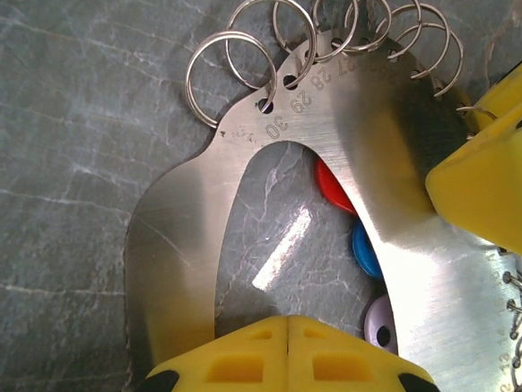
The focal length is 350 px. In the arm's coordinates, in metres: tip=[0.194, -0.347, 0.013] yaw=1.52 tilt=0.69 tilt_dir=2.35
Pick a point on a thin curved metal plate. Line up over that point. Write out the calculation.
Thin curved metal plate: at (375, 125)
Where the gripper would land: (281, 329)
Gap right in the picture ≈ 0.029 m
Gap up in the picture ≈ 0.059 m
Picture right, in the arm's axes = (cos(yaw), sin(yaw)) = (cos(1.52), sin(1.52)) = (0.051, 0.999)
Picture up, in the arm's axes = (-sin(yaw), cos(yaw)) = (-0.999, 0.051)
Move = gap right * picture right + gap up * picture up = 0.029 * (0.051, 0.999) + 0.059 * (-0.999, 0.051) = (-0.057, 0.032) m
Goal = tip + move = (0.194, -0.347) + (-0.057, 0.032) = (0.137, -0.315) m
Length of the move = sqrt((-0.057)^2 + 0.032^2) = 0.065 m
Lined up before the move (within 0.02 m)? 0.065 >= 0.02, so no
